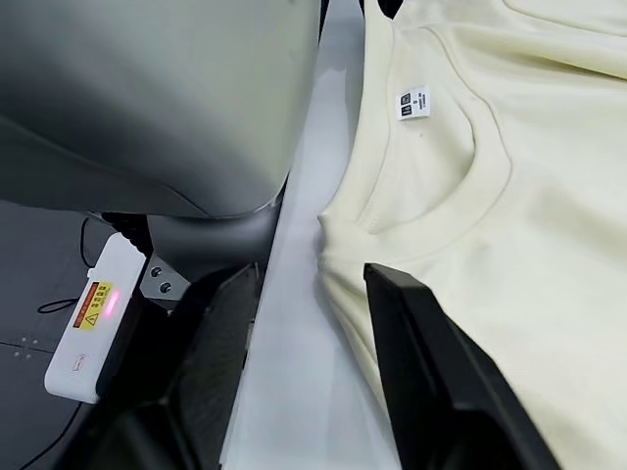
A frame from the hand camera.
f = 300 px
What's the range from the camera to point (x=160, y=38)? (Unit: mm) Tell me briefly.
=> Point (x=160, y=38) is at a depth of 73 mm.
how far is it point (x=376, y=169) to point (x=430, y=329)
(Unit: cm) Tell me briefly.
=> The segment joining point (x=376, y=169) and point (x=430, y=329) has a length of 12.5 cm.
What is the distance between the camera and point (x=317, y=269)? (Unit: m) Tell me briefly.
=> In camera coordinates, point (x=317, y=269) has a depth of 0.152 m.
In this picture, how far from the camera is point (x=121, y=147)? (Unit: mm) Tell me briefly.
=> From the lens, point (x=121, y=147) is about 82 mm away.
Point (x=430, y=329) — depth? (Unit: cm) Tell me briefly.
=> The distance between the lens and point (x=430, y=329) is 6.4 cm.
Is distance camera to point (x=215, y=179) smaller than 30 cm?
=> Yes
